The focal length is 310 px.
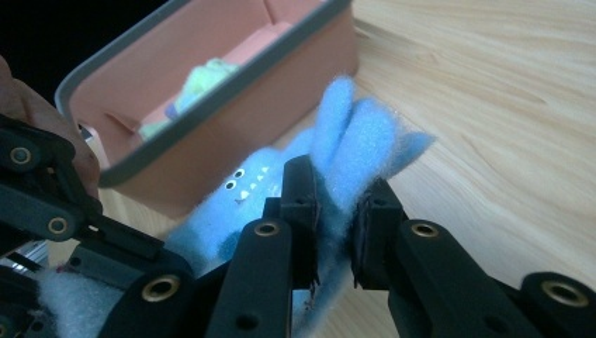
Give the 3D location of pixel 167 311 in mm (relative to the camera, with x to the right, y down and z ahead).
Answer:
(-21, 23, 50)

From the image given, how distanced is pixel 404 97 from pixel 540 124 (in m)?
0.10

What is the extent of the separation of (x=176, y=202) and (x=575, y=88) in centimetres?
32.1

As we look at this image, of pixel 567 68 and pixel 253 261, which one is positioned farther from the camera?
pixel 567 68

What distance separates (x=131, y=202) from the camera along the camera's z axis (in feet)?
1.01

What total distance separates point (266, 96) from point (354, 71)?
4.15 inches

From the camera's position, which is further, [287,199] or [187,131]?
[187,131]

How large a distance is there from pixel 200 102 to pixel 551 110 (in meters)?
0.25

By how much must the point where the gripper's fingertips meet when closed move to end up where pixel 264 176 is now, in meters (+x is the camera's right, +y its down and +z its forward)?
(-0.021, -0.003, 0.006)

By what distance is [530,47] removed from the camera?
255mm

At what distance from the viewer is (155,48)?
0.35 m

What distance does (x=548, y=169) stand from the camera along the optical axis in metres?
0.20

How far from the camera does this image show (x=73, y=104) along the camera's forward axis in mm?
313

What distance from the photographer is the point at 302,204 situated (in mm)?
76

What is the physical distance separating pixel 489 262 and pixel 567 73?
165mm

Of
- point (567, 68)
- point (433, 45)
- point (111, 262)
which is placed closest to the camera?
point (111, 262)

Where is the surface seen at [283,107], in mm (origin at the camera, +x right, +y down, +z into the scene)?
(-12, -53, 269)

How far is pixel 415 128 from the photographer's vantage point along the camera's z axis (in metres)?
0.25

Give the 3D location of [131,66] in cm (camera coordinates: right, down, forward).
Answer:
(-18.7, -11.5, 34.2)

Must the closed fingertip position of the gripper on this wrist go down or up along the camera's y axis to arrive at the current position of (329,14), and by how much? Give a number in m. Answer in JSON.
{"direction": "up", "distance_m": 0.125}

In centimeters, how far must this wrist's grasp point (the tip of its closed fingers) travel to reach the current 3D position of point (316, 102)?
19.4

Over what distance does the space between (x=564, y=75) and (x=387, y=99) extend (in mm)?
130

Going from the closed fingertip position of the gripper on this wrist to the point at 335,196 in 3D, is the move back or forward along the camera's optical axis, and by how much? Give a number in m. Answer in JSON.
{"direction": "back", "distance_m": 0.023}

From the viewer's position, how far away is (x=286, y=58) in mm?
236

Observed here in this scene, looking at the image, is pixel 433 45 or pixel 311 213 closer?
pixel 311 213

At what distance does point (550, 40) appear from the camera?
0.25 m

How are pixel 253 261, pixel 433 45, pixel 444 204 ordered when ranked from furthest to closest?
1. pixel 433 45
2. pixel 444 204
3. pixel 253 261
